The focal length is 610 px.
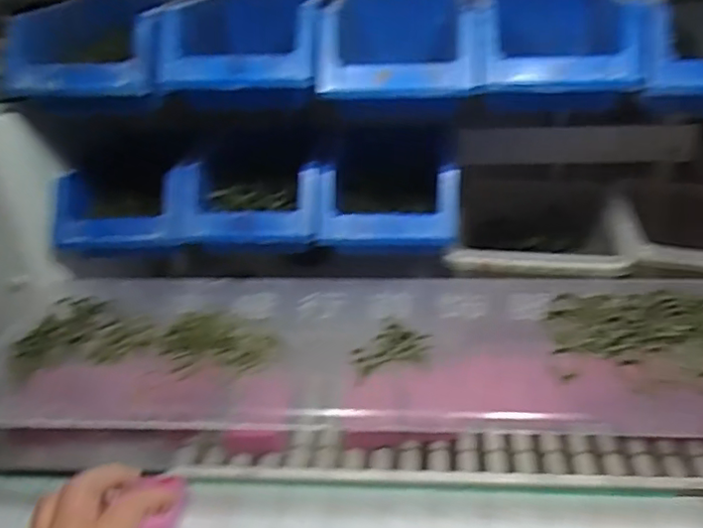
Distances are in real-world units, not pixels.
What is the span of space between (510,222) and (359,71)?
0.271 metres

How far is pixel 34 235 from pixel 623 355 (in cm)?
53.4

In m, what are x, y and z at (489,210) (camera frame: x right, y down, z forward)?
(0.155, -0.059, 0.683)

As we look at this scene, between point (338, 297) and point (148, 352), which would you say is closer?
point (148, 352)

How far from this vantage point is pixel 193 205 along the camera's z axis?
583 millimetres

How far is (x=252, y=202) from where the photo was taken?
2.007 ft

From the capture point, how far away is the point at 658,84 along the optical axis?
18.10 inches

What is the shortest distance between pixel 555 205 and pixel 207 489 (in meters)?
0.450

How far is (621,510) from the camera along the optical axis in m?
0.425

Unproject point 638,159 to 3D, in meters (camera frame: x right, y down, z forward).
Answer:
(0.320, -0.117, 0.670)

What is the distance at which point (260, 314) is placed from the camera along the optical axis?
1.673 ft

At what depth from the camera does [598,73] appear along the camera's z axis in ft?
1.534

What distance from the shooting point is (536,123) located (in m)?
0.666

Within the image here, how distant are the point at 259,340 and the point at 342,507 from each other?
0.141m

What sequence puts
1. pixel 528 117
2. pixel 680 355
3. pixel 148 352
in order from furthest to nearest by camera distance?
pixel 528 117, pixel 148 352, pixel 680 355

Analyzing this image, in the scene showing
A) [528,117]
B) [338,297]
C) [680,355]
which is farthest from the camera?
[528,117]

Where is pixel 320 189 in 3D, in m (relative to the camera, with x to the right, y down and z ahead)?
(-0.027, -0.068, 0.564)

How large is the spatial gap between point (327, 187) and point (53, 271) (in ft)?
0.949

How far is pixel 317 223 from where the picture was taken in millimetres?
556

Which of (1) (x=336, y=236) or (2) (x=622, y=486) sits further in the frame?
(1) (x=336, y=236)

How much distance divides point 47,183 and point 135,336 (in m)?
0.205

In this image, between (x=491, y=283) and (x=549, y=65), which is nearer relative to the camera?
(x=549, y=65)

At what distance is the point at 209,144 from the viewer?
60.9cm
